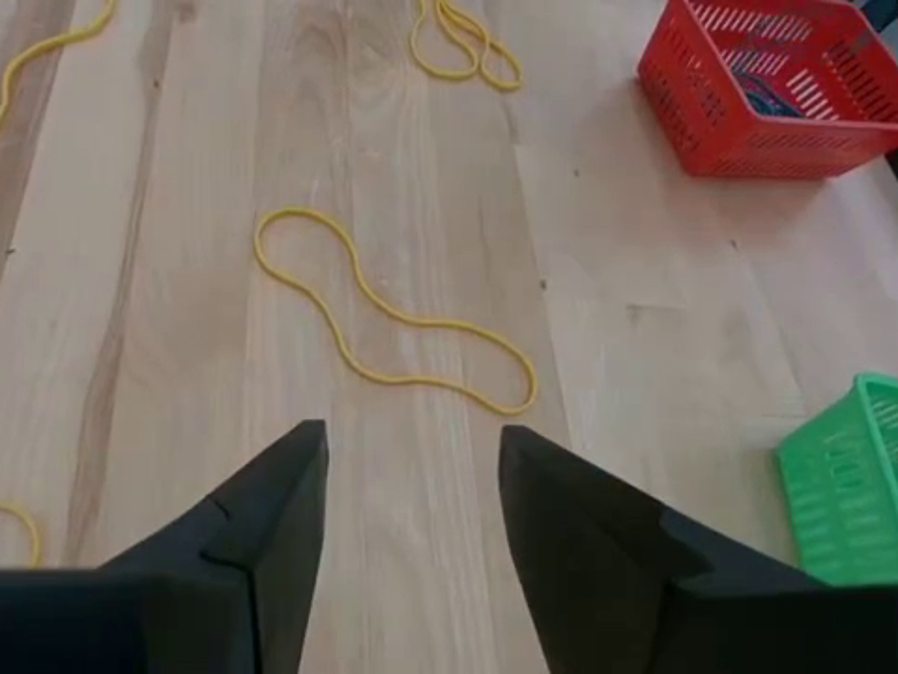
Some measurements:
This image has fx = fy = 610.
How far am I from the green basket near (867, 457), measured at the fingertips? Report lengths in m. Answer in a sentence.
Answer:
The distance separating the green basket near (867, 457) from the fingertips is 0.224 metres.
